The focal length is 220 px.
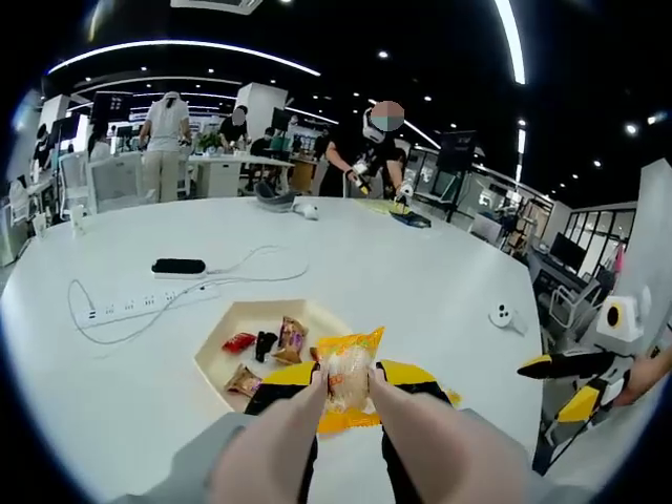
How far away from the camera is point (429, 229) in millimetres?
1155

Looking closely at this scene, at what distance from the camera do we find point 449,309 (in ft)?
1.545

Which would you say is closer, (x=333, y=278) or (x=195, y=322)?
(x=195, y=322)

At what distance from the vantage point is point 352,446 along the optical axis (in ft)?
0.571

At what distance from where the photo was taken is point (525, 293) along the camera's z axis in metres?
0.696

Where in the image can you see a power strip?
(131, 306)

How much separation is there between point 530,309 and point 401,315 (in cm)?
58.9

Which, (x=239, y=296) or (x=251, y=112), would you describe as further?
(x=251, y=112)

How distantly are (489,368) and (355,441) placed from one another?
0.291 metres

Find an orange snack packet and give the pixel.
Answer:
[348,375]

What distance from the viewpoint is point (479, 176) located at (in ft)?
16.271

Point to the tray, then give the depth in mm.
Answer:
(223, 338), 241 mm

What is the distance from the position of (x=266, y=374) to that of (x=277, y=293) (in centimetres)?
17.4

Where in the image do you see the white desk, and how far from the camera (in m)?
(399,269), 0.601 m

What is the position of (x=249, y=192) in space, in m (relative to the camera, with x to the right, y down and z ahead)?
(-1.482, -1.033, 3.178)

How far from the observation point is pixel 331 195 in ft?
4.752

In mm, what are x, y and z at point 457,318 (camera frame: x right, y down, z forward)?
(255, 135, 440)

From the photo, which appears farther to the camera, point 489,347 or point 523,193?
point 523,193

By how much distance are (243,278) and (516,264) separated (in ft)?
4.798

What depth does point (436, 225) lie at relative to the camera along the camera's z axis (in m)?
1.316

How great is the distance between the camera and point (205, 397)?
176 millimetres
